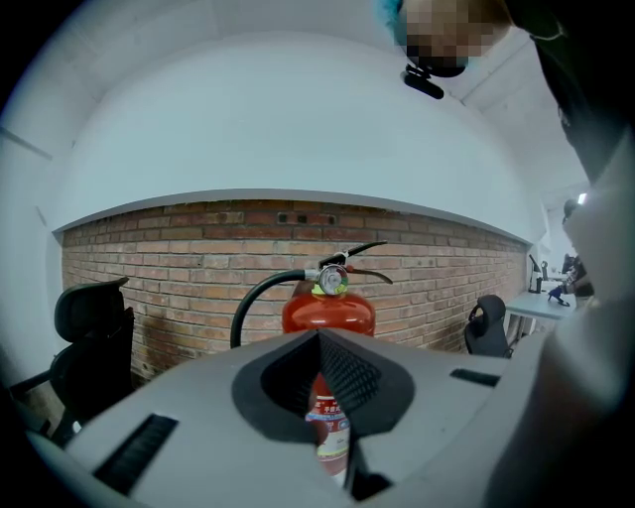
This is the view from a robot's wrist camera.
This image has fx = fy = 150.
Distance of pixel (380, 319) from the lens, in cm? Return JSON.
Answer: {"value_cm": 60.9}
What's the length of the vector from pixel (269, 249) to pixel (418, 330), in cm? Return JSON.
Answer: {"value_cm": 82.1}
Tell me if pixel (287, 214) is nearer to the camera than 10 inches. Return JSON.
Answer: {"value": false}
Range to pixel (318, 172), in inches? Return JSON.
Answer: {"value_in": 17.5}
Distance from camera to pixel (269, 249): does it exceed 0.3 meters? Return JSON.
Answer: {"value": true}
